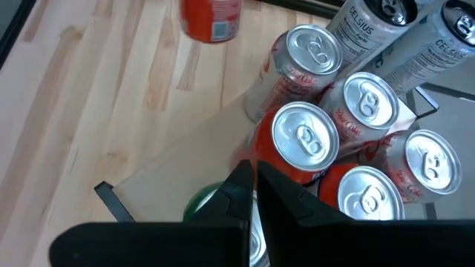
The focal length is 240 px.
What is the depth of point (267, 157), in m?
0.174
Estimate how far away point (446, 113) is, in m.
1.718
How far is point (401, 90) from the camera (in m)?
0.274
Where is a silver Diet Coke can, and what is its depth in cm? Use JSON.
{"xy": [413, 155], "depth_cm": 19.3}
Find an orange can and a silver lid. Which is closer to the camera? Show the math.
Orange can: at (210, 15), depth ≈ 22.5 cm
Silver lid: at (304, 129), depth ≈ 17.7 cm
Compare the depths: 17.7 < 22.5
Closer to the camera: silver lid
